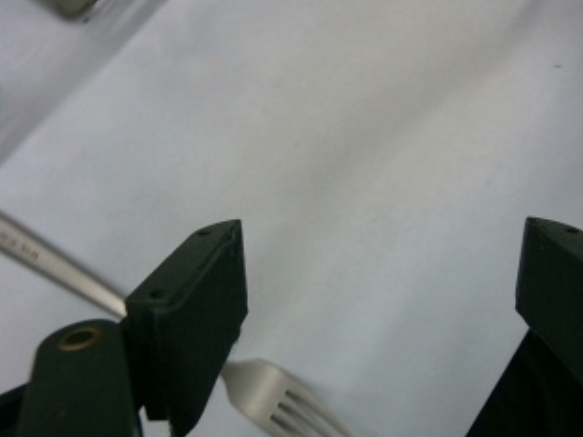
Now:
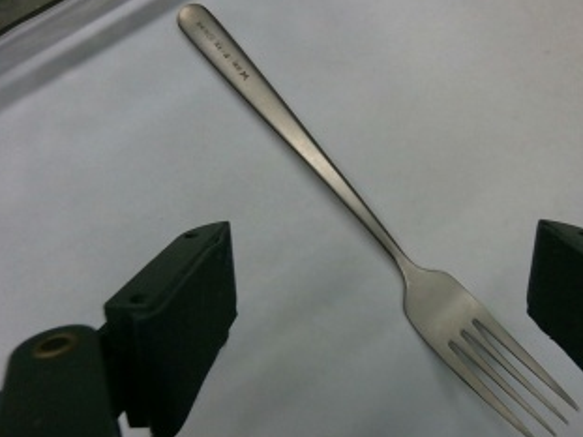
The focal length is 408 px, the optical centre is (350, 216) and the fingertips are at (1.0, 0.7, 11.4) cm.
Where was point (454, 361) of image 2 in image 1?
[276, 430]
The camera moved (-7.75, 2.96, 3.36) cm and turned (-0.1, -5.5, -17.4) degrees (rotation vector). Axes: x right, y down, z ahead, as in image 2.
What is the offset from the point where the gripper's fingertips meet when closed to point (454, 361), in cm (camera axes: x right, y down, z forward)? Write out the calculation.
In image 1: (276, 430)
Lens distortion: small
With the camera's turn undone = (276, 430) rotated by (0.1, 5.5, 17.4) degrees = (256, 399)
Disparity in x = 256 - 454 = -198 px
Pixels from centre = 256 - 350 = -94 px
Depth = (focal length · move right - pixels from centre · move ahead) / disparity = (408 · (-7.75) - (-94) · 3.36) / (-198) = (-3162 - (-315.84)) / (-198) = -2846.16 / (-198) = 14.4 cm
Right of the camera = (x - centre x) · depth / focal length = (454 - 350) · 14.4 / 408 = 3.7 cm
Down from the camera = (y - centre y) · depth / focal length = (361 - 216) · 14.4 / 408 = 5.1 cm
Offset = (right, down, depth) - fingertips = (3.7, 5.1, 14.4) - (1.0, 0.7, 11.4) = (2.7, 4.4, 3.0) cm
Between the fingers? no
